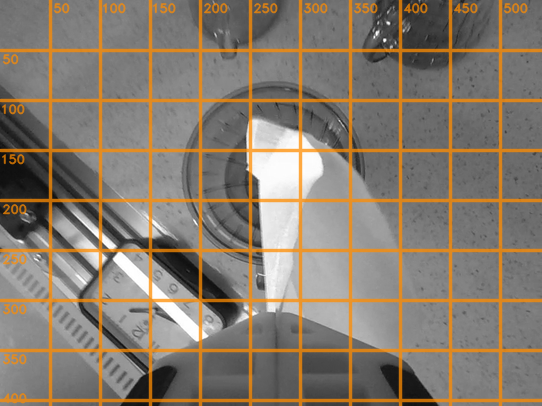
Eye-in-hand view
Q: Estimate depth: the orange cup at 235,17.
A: 33.0 centimetres from the camera.
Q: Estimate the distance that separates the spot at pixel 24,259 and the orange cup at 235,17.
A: Just about 37.6 centimetres.
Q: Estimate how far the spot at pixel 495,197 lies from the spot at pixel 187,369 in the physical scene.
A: Somewhere around 36.4 centimetres.
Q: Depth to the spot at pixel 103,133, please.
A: Its depth is about 39.3 centimetres.
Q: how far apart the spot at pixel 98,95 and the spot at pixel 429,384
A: Around 49.0 centimetres, point to point.
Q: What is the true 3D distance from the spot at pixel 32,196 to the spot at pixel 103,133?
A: Around 11.3 centimetres, point to point.
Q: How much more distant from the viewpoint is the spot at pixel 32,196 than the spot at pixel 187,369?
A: 32.8 centimetres farther.
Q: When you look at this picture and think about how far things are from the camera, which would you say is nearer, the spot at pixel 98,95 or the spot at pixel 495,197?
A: The spot at pixel 495,197 is closer to the camera.
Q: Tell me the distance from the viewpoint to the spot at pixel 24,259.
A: About 40.2 centimetres from the camera.
